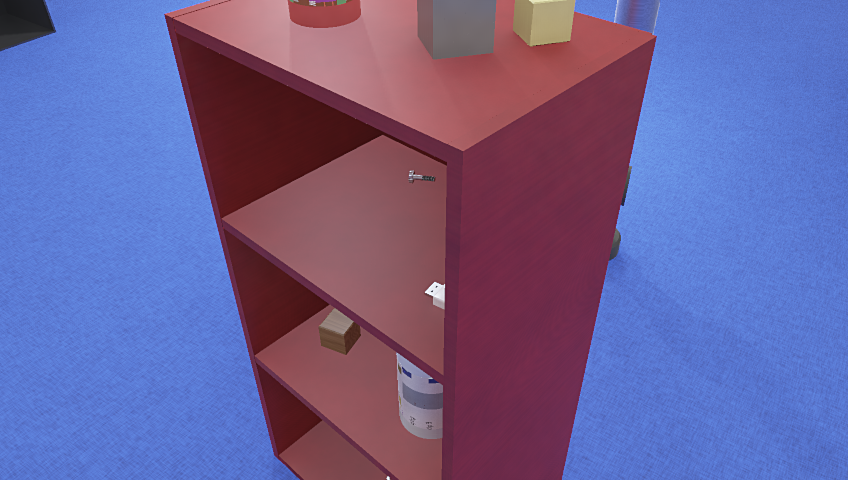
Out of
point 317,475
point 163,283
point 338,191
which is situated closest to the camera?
point 338,191

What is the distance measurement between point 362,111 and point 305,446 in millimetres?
570

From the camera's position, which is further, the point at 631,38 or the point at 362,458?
the point at 362,458

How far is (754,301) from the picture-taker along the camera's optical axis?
104.6cm

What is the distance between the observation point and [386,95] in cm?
38.9

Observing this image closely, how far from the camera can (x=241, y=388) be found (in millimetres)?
920

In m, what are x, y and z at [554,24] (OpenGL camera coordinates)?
(0.085, 0.140, -0.437)

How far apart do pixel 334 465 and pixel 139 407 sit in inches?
11.28

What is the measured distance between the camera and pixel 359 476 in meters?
0.802

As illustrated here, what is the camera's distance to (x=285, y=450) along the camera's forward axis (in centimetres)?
83.1

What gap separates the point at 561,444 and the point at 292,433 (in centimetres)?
32.7

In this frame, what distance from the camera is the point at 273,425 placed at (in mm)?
791

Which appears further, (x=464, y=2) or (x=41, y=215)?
(x=41, y=215)

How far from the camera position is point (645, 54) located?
1.486 feet

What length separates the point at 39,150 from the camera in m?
1.415

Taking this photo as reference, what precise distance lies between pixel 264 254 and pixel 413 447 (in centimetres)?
22.5

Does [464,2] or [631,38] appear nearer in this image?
[464,2]

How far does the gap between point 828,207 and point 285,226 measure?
1080mm

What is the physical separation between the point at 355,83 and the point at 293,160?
0.248 meters

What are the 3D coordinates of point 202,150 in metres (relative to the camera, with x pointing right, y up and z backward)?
(-0.183, 0.074, -0.558)

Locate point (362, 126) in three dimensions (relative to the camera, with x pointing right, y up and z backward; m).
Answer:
(-0.062, 0.115, -0.686)

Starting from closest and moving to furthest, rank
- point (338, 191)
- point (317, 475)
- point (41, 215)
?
point (338, 191) < point (317, 475) < point (41, 215)

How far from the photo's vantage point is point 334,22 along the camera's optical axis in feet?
1.542
